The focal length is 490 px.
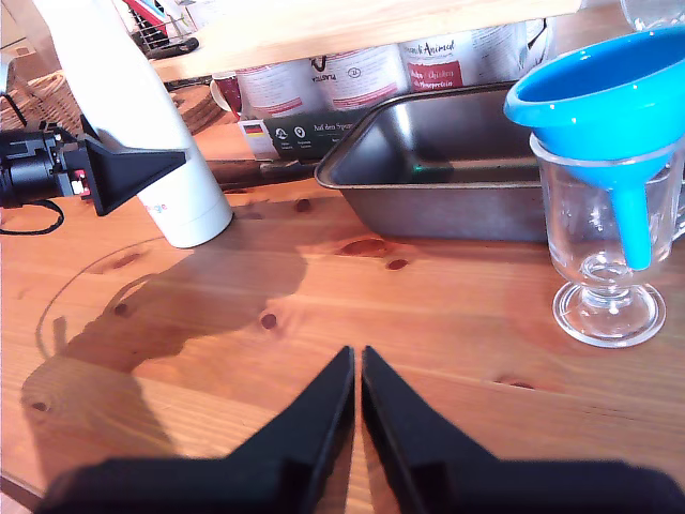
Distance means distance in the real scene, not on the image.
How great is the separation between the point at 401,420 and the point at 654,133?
161 millimetres

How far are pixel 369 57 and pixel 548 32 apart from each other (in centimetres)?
20.8

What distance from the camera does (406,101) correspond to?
1.441 ft

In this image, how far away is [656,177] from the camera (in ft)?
0.675

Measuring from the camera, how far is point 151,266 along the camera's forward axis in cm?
47.9

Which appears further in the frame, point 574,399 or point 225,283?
point 225,283

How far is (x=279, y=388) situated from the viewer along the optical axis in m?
0.306

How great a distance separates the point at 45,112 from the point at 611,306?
0.830m

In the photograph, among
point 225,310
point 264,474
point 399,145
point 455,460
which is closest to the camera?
point 264,474

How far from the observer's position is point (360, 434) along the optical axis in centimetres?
26.3

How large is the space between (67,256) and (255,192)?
0.227 meters

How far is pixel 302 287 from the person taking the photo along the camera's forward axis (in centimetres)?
37.9

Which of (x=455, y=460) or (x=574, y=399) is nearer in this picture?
(x=455, y=460)

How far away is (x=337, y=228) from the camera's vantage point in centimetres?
43.1

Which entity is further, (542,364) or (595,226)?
(542,364)

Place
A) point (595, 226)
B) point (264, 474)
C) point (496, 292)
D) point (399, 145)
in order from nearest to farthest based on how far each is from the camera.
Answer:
1. point (264, 474)
2. point (595, 226)
3. point (496, 292)
4. point (399, 145)

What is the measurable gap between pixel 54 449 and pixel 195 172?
0.251 meters

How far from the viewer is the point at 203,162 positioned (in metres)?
0.470

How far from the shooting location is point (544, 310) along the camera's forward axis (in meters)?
0.291

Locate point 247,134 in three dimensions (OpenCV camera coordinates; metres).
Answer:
(-0.120, -0.146, 0.577)

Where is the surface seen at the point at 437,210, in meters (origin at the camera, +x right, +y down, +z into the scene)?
(0.062, -0.033, 0.340)

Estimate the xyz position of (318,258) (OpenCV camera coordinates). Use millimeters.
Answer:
(-25, 1, 403)

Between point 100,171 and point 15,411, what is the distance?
192 millimetres
